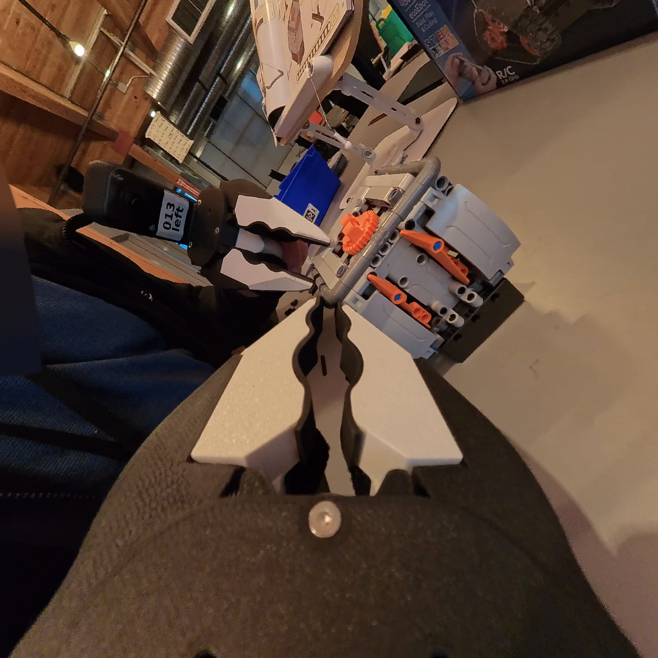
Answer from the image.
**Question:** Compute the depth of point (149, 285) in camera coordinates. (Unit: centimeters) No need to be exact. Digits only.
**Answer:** 37

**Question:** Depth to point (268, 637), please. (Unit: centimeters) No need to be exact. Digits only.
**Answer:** 4

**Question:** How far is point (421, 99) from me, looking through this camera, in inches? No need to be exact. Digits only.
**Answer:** 20

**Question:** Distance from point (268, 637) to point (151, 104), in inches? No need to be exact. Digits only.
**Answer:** 236

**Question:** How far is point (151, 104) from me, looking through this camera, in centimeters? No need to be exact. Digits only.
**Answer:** 417

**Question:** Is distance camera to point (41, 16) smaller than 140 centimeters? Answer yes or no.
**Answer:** no

